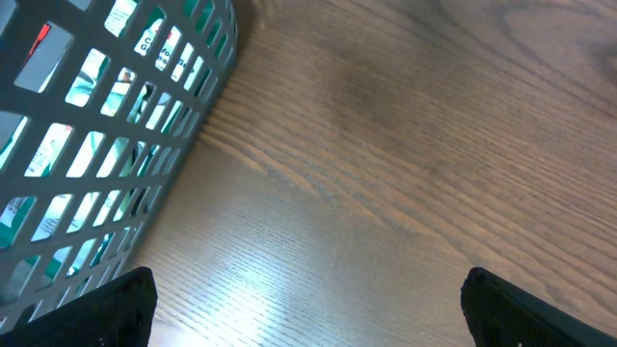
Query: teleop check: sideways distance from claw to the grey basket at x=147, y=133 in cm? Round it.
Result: left 12 cm
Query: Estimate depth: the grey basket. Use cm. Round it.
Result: 22 cm
